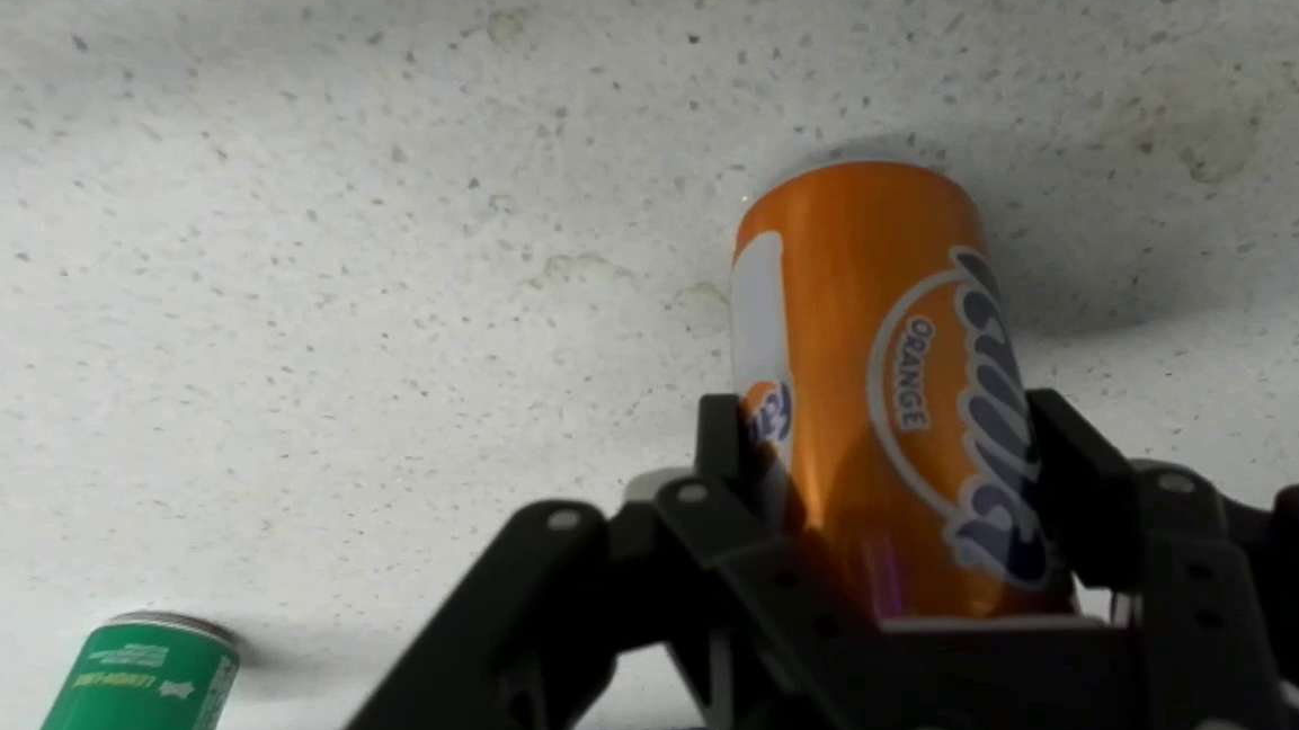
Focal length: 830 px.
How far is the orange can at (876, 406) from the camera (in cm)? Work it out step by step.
Real size ≈ 4.8 cm
Edge pixels: (751, 438), (1018, 371)
Size in the image = √((1018 - 751)² + (438 - 371)²) = 275 px
Depth = focal length × real size / size in the image = 830 × 4.8 / 275 = 14.5 cm
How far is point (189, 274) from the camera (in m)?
0.195
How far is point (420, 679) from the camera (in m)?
0.088
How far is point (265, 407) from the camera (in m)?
0.231
